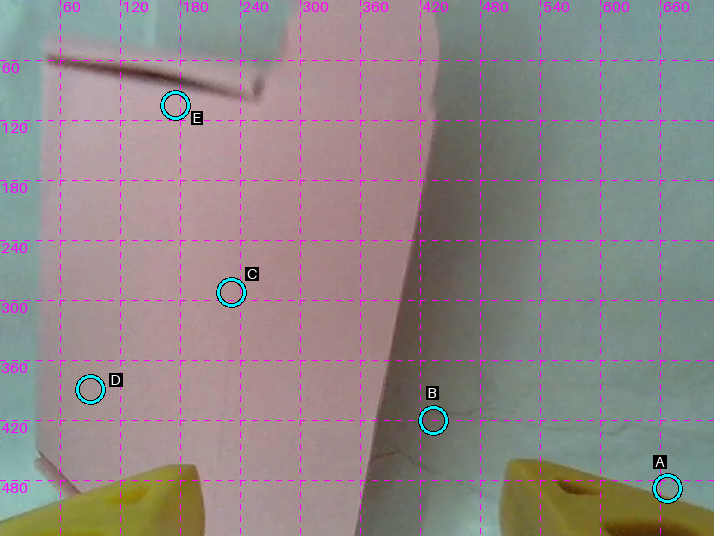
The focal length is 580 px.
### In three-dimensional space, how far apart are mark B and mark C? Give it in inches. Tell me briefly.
Estimated: 2.5 inches.

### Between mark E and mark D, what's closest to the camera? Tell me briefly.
Mark E.

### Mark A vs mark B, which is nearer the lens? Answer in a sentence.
Mark A is in front.

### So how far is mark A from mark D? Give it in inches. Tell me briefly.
~6.4 inches

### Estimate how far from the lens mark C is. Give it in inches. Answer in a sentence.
I'd estimate 5.3 inches.

